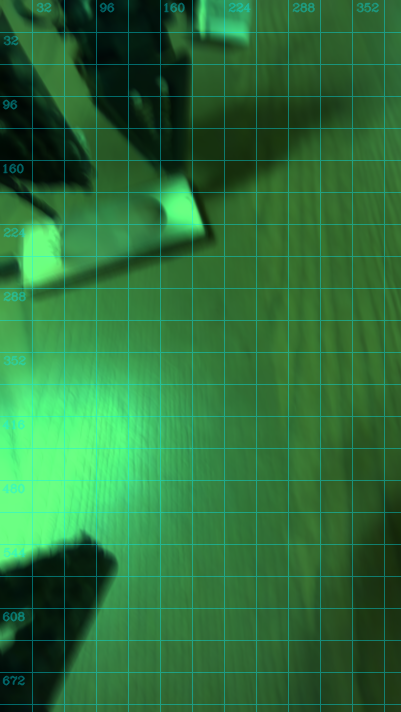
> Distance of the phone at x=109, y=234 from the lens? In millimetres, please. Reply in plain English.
The phone at x=109, y=234 lies at roughly 310mm from the camera.
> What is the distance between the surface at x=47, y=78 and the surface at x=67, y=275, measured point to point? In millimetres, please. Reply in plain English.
The Euclidean distance from the surface at x=47, y=78 to the surface at x=67, y=275 measures 327mm.
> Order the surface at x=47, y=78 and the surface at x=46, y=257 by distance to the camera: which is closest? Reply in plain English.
Out of the surface at x=47, y=78 and the surface at x=46, y=257, closest to the camera is the surface at x=46, y=257.
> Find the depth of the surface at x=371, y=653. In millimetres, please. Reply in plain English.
The distance from the camera to the surface at x=371, y=653 is 178mm.
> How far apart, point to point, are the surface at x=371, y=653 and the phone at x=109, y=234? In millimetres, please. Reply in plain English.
Going straight from the surface at x=371, y=653 to the phone at x=109, y=234 covers 328mm.
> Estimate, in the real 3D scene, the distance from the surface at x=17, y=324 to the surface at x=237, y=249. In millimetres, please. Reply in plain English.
A straight line from the surface at x=17, y=324 to the surface at x=237, y=249 would be 191mm long.
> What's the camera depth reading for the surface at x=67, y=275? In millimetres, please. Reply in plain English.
As far as I can tell, the surface at x=67, y=275 is 300mm from the camera.
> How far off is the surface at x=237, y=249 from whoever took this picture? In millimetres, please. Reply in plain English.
The surface at x=237, y=249 sits 293mm from the camera.
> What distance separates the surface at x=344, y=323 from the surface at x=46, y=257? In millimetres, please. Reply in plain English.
As the crow flies, the surface at x=344, y=323 to the surface at x=46, y=257 is 250mm.
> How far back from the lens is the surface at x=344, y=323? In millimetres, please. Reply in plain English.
From where the picture was taken, the surface at x=344, y=323 is about 253mm away.
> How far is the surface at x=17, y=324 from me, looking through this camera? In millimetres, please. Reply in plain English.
Relative to the camera, the surface at x=17, y=324 sits at a depth of 296mm.
